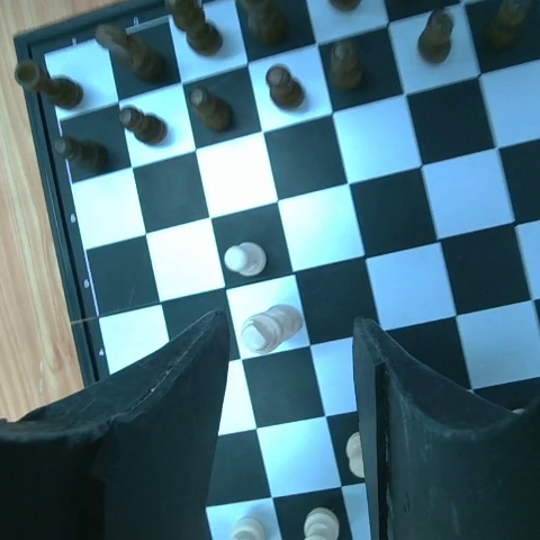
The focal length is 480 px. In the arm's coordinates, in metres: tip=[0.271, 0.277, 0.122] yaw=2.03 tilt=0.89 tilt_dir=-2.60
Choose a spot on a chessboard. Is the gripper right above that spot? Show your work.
Chessboard: pixel (473, 199)
Spot straight below the gripper: (314, 305)
Error right in the image ≈ 0.075 m
Error up in the image ≈ 0.050 m
Image right, in the arm's axes = (cos(yaw), sin(yaw)) = (cos(2.03), sin(2.03)) = (-0.443, 0.896)
Image up, in the arm's axes = (-sin(yaw), cos(yaw)) = (-0.896, -0.443)
Move = error right × image right + error up × image up = 0.075 × (-0.443, 0.896) + 0.050 × (-0.896, -0.443) = (-0.078, 0.045) m
Target = tip + move = (0.271, 0.277) + (-0.078, 0.045) = (0.193, 0.322) m
Length of the move = √((-0.078)² + 0.045²) = 0.090 m
Lined up (within 0.02 m)? 0.090 ≥ 0.02, so no
